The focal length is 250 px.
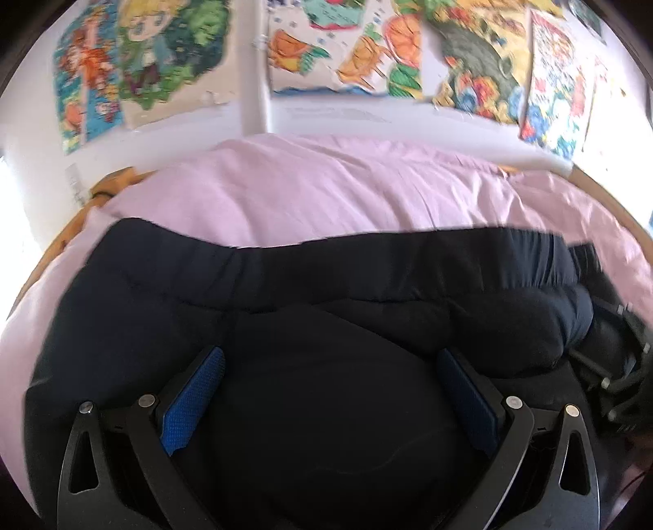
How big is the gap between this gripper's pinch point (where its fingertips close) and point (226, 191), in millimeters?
180

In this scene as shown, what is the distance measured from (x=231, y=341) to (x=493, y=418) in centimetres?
12.0

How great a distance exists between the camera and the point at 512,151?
412mm

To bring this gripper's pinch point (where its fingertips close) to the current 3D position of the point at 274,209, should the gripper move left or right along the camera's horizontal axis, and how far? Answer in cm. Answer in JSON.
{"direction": "left", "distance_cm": 4.8}

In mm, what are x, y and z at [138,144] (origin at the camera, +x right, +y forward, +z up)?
(-360, 327, 247)

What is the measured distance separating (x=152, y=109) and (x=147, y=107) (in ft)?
0.038

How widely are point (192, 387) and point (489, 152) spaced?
609 mm

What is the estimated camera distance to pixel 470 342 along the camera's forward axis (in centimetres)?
11.3

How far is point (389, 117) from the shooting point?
37.0 centimetres

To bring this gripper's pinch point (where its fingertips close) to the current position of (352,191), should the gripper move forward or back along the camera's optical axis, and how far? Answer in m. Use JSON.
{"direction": "forward", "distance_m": 0.108}

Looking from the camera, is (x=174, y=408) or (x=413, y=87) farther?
(x=413, y=87)

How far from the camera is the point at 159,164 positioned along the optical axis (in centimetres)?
36.7

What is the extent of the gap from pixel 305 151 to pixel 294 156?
0.020 metres

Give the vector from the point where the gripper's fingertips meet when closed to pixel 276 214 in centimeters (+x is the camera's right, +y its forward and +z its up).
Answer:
(-4.6, 8.2, 8.7)

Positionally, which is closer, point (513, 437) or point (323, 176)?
point (513, 437)

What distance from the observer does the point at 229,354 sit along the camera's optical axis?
0.115 meters

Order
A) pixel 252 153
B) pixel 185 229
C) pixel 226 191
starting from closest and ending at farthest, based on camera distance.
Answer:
pixel 185 229, pixel 226 191, pixel 252 153

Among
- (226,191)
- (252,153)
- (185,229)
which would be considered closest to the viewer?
(185,229)

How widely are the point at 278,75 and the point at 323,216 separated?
0.940ft

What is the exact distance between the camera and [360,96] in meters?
0.339

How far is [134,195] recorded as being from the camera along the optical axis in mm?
215

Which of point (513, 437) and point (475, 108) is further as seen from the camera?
point (475, 108)

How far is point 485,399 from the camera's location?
68mm

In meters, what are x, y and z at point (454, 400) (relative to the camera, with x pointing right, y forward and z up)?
(0.053, 0.088, -0.053)

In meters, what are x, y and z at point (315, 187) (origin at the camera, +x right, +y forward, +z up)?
(-0.013, 0.235, 0.085)

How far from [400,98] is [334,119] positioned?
0.125 m

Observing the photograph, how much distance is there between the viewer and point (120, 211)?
200 mm
